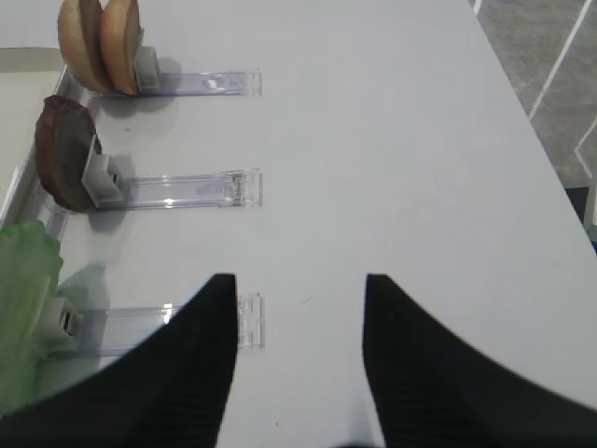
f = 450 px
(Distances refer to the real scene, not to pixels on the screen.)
Euclidean pixel [420, 244]–pixel [167, 159]: 23.2 centimetres
Euclidean pixel [174, 398]–pixel [22, 230]: 24.2 centimetres
Euclidean pixel [541, 265]–pixel [260, 294]: 22.0 centimetres
pixel [22, 230] z-depth: 26.1 centimetres
nearer the camera, pixel [167, 159] or pixel [548, 147]: Pixel [167, 159]
